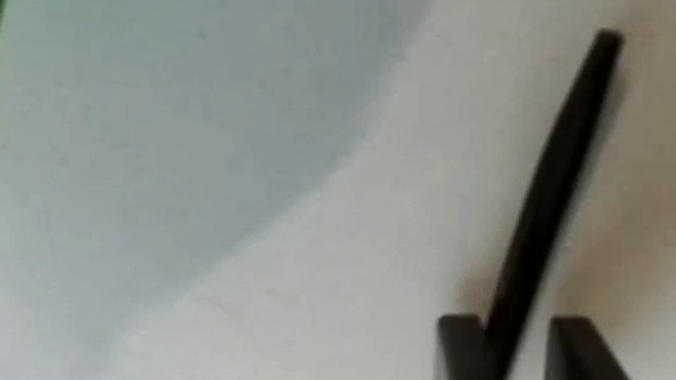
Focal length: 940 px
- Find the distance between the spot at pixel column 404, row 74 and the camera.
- 15.1cm
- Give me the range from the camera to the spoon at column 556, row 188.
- 15.3cm
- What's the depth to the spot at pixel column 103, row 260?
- 16.7cm
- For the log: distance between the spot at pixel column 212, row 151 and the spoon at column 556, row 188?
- 5.7cm
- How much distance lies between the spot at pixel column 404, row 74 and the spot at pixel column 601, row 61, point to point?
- 3.0cm
